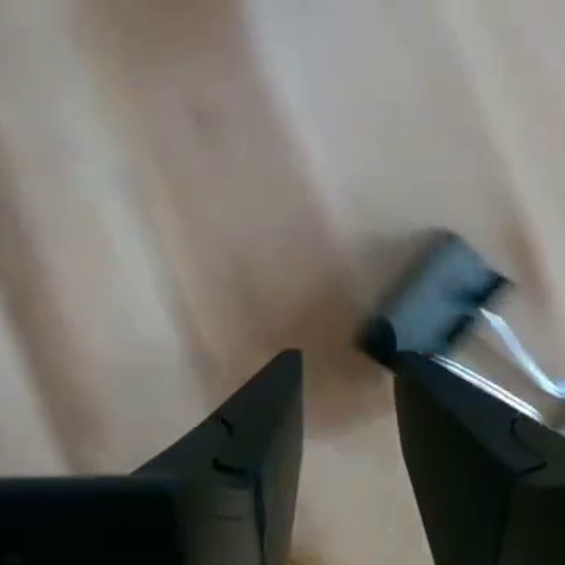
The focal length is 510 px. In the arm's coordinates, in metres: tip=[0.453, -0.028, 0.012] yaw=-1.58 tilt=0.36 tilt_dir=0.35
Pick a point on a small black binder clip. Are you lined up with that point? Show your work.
Small black binder clip: at (437, 295)
Going straight down, the gripper lands at: (357, 355)
Error right in the image ~ 0.018 m
Error up in the image ~ 0.016 m
Image right, in the arm's axes = (cos(yaw), sin(yaw)) = (cos(-1.58), sin(-1.58)) = (-0.009, -1.000)
Image up, in the arm's axes = (-sin(yaw), cos(yaw)) = (1.000, -0.009)
Move = error right * image right + error up * image up = 0.018 * (-0.009, -1.000) + 0.016 * (1.000, -0.009) = (0.016, -0.018) m
Target = tip + move = (0.453, -0.028) + (0.016, -0.018) = (0.469, -0.046) m
Distance to move = sqrt(0.016**2 + (-0.018)**2) = 0.024 m
Lined up (within 0.02 m)? 0.024 >= 0.02, so no
